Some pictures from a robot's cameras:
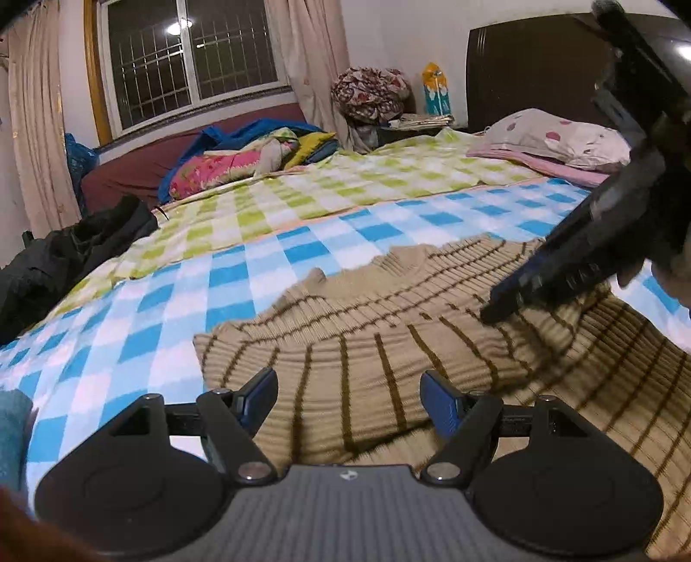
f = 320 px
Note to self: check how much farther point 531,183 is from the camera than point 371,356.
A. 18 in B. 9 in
A
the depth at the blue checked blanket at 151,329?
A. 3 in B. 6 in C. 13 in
C
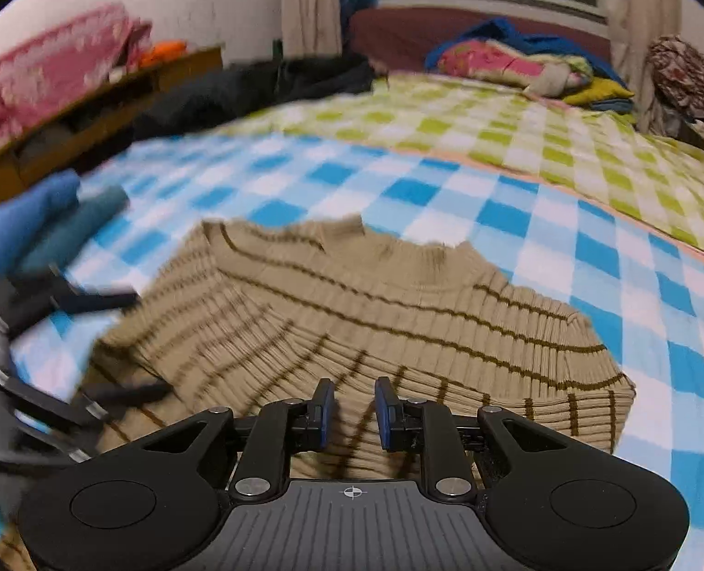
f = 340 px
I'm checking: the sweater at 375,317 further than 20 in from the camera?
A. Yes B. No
B
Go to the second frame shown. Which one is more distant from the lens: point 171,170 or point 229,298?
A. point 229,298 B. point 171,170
B
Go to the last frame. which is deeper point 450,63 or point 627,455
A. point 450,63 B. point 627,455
A
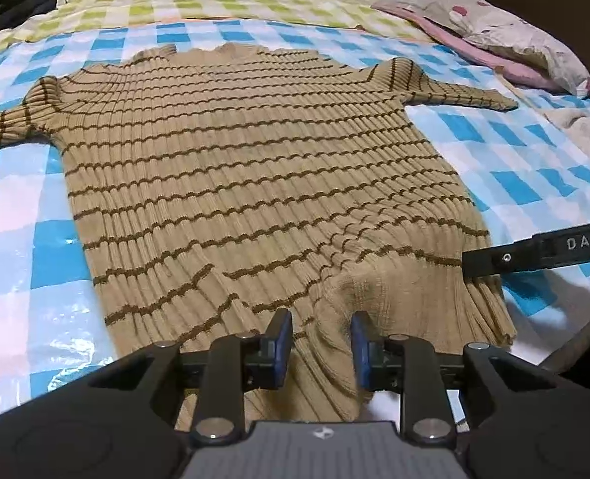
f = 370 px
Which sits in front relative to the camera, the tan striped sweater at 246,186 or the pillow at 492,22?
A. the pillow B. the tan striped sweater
B
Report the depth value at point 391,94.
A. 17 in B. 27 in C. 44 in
A
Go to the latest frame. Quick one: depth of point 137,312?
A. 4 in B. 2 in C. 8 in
C
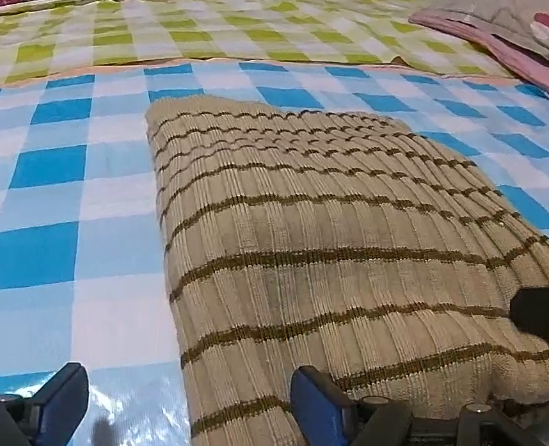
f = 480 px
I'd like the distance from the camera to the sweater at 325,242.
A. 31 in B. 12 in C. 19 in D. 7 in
D
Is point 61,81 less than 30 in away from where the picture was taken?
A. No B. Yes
B
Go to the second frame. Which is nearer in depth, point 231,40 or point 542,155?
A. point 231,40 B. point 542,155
B
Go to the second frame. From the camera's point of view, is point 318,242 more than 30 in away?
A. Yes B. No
B
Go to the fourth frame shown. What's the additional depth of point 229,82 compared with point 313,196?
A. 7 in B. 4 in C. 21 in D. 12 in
D
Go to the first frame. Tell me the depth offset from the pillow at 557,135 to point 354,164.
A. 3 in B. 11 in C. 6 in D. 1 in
B
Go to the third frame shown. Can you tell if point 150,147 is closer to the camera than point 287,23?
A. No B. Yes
B
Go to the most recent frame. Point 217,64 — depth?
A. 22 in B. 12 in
A
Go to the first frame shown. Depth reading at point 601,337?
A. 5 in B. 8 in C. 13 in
B
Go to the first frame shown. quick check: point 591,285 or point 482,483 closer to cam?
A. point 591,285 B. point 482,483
B
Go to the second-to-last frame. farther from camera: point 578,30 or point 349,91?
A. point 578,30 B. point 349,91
A
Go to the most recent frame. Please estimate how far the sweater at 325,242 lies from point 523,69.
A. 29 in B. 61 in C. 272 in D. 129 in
A
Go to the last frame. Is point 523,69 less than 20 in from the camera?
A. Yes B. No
B
